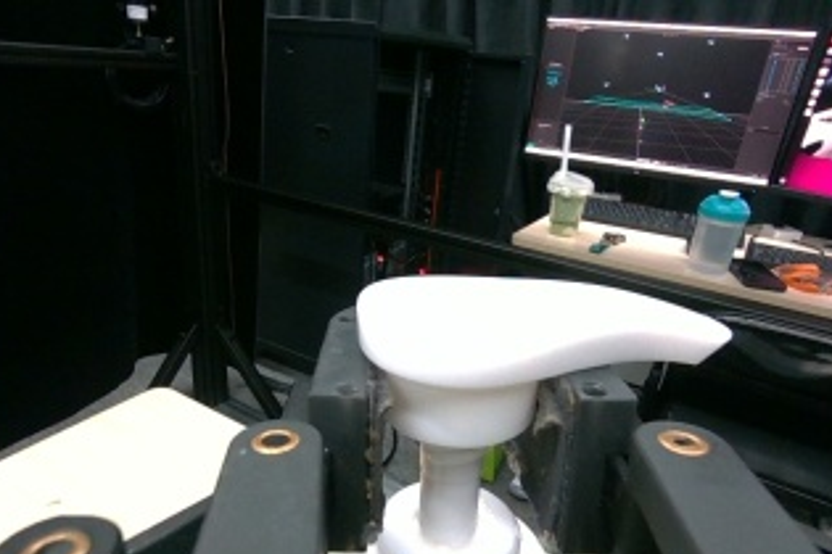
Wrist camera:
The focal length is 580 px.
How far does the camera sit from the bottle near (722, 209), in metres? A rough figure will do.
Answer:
1.08 metres
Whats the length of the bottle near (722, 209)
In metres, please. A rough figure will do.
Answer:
0.16 metres
